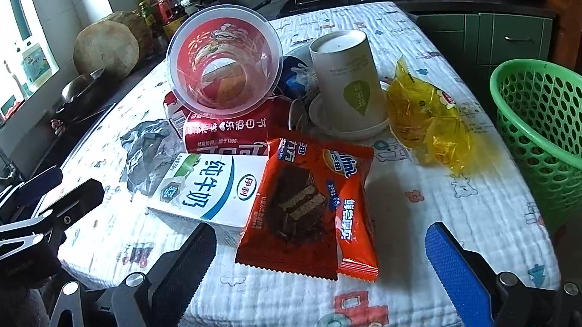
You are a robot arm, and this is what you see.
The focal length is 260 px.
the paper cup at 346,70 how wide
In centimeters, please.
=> 5.4
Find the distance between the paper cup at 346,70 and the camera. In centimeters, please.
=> 21.0
